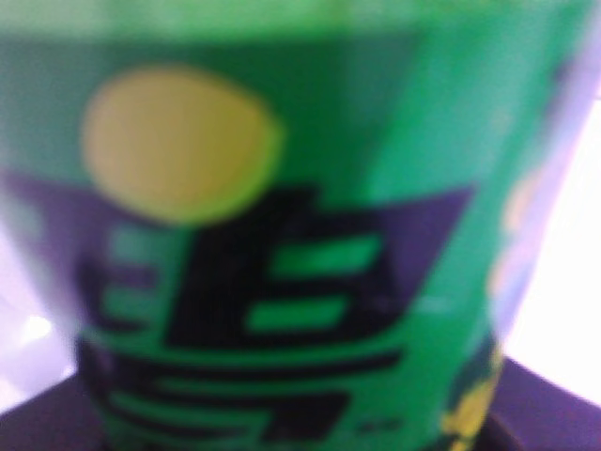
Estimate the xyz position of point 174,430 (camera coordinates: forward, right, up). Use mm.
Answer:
(62, -17, -30)

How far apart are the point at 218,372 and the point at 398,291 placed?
2.4 centimetres

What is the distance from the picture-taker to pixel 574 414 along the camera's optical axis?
0.200 feet

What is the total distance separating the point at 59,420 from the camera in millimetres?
61

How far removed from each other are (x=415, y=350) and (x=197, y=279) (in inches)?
1.14

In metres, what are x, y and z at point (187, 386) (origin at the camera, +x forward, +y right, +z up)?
(0.058, -0.015, -0.022)

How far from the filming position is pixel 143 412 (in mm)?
61

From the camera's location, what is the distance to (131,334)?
58 mm

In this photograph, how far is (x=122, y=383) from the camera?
0.203 feet

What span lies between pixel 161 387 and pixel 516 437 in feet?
0.144

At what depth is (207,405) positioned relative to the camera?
2.33 inches

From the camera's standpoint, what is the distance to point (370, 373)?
58 millimetres

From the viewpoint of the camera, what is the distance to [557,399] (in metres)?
0.065

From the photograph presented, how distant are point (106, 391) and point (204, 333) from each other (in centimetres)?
2.1

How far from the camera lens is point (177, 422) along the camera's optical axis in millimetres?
61

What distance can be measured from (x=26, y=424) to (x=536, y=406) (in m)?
0.068

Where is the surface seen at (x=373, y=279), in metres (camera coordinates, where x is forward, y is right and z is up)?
(0.052, 0.008, -0.008)
